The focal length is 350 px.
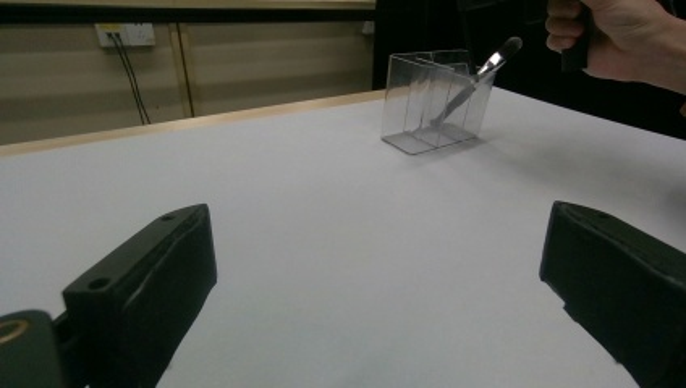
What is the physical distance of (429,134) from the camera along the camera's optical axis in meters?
0.39

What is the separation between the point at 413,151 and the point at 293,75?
141.8 centimetres

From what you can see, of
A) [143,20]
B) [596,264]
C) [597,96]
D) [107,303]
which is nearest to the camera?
[107,303]

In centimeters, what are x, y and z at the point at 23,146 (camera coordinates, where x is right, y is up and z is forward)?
(-37.3, 5.5, 40.7)

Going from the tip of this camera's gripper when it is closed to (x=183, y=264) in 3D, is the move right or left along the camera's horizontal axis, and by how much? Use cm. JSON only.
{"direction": "left", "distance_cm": 4.5}

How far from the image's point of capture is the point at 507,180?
0.36 m

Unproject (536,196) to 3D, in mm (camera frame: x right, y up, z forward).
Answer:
(187, -3, 336)

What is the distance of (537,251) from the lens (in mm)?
264

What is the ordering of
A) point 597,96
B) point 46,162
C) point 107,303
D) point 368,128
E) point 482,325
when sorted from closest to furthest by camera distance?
point 107,303
point 482,325
point 46,162
point 368,128
point 597,96

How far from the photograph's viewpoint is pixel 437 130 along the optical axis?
1.305ft

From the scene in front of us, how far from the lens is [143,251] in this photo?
2.60 inches

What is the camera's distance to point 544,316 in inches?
8.38

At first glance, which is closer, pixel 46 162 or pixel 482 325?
pixel 482 325

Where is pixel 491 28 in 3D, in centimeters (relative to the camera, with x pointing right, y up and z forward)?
(42.9, 47.7, 100.2)

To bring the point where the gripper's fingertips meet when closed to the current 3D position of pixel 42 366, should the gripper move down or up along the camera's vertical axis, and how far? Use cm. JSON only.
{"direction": "down", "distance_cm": 1.6}

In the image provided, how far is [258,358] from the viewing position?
17.8 centimetres

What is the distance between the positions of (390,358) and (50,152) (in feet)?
1.25

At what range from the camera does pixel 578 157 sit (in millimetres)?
422

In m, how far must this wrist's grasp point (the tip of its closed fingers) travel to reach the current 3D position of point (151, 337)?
0.07

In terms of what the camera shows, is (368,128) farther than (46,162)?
Yes

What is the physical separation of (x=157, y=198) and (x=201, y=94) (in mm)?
1333

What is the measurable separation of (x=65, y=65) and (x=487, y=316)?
146.5 centimetres

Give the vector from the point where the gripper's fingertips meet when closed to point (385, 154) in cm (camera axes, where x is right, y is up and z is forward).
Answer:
(3.9, 5.1, 28.3)

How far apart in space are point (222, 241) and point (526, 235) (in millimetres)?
238

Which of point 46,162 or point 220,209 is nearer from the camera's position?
point 220,209

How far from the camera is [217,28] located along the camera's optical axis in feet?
4.57

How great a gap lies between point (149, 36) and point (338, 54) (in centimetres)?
86.1
